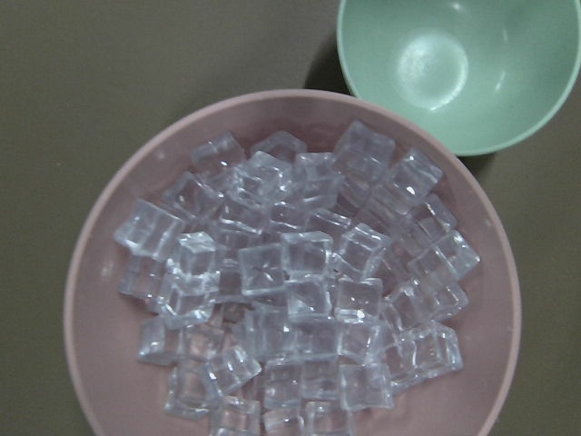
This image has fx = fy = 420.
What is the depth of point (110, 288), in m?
0.216
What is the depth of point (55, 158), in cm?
28.0
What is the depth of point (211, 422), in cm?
22.8
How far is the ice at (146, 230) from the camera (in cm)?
20.6
